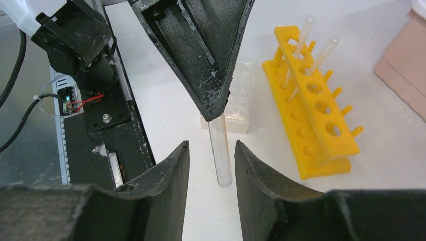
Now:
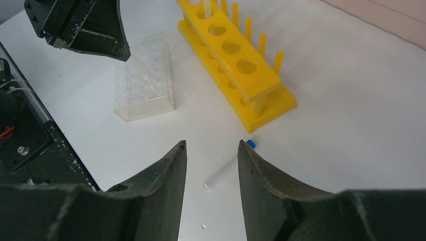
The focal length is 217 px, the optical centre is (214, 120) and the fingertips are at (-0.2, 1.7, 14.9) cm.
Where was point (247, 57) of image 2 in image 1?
[335, 121]
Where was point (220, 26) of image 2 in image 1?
[317, 87]
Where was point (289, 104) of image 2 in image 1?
[344, 168]
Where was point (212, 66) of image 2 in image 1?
[286, 110]
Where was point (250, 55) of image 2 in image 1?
[338, 121]
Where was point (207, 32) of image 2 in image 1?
[305, 87]
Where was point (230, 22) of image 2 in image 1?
[325, 86]
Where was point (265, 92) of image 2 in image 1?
[343, 156]
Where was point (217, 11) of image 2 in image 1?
[316, 73]
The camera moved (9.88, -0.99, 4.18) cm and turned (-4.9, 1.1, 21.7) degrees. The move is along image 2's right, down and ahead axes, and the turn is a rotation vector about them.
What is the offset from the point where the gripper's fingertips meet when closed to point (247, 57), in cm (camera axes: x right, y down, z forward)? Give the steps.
Same point in image 1: (335, 121)
Lens distortion: small
With the camera's turn undone = (335, 121) rotated by (4.9, -1.1, -21.7) degrees = (319, 59)
Shift in x = 319 − 247 = 72 px
Pixels from centre = 319 − 214 = 105 px
Depth = (focal length × move right − pixels from centre × move ahead) ÷ shift = (217 × 9.88 − 105 × 4.18) ÷ 72 = (2143.96 − 438.9) ÷ 72 = 1705.06 ÷ 72 = 23.7 cm
Right of the camera = (x − centre x) × depth ÷ focal length = (247 − 214) × 23.7 ÷ 217 = 3.6 cm
Down from the camera = (y − centre y) × depth ÷ focal length = (57 − 120) × 23.7 ÷ 217 = -6.9 cm
Offset = (right, down, depth) − fingertips = (3.6, -6.9, 23.7) − (-0.2, 1.7, 14.9) = (3.8, -8.6, 8.8) cm
Between the fingers? no
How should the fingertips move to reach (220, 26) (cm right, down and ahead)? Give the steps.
Same point in image 1: (317, 87)
Lens distortion: small
With the camera's turn undone = (317, 87) rotated by (4.9, -1.1, -21.7) degrees = (291, 33)
Shift in x = 291 − 220 = 71 px
Pixels from centre = 291 − 214 = 77 px
Depth = (focal length × move right − pixels from centre × move ahead) ÷ shift = (217 × 9.88 − 77 × 4.18) ÷ 71 = (2143.96 − 321.86) ÷ 71 = 1822.1 ÷ 71 = 25.7 cm
Right of the camera = (x − centre x) × depth ÷ focal length = (220 − 214) × 25.7 ÷ 217 = 0.7 cm
Down from the camera = (y − centre y) × depth ÷ focal length = (26 − 120) × 25.7 ÷ 217 = -11.1 cm
Offset = (right, down, depth) − fingertips = (0.7, -11.1, 25.7) − (-0.2, 1.7, 14.9) = (0.9, -12.8, 10.8) cm
Between the fingers? no
